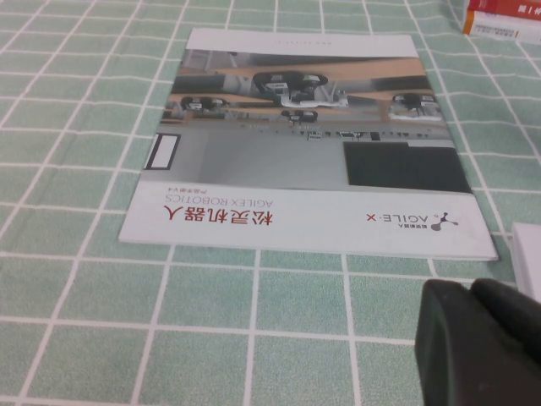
Find the distance between the spot at (76, 74) and the camera. Measure in centimetres. Answer in a sentence.
The estimated depth of the spot at (76, 74) from the camera is 47.8 cm.

Of the spot at (368, 102) and the spot at (489, 244), which has the smaller depth? Answer in a sentence.
Of the spot at (368, 102) and the spot at (489, 244), the camera is closer to the spot at (489, 244).

How far is the spot at (106, 41) beyond the spot at (365, 189) as seen from the camera? Measure in centimetres. Answer in a sentence.
From the camera, the spot at (106, 41) is more distant than the spot at (365, 189) by 17.9 cm.

Which is closer to where the photo was taken from, the spot at (274, 82) or the spot at (74, 337)? Answer in a sentence.
Of the spot at (274, 82) and the spot at (74, 337), the one in front from the camera's view is the spot at (74, 337).

Based on this photo, what's the distance between the spot at (489, 244) and the spot at (365, 189)? Measure in centimetres. Answer in a sentence.
Taking depth into account, the spot at (489, 244) and the spot at (365, 189) are 8.4 cm apart.

How far would I have to move to get from the spot at (274, 82) to the spot at (106, 41) in a straight line? Measure in centimetres. Answer in a sentence.
As the crow flies, the spot at (274, 82) to the spot at (106, 41) is 19.0 cm.

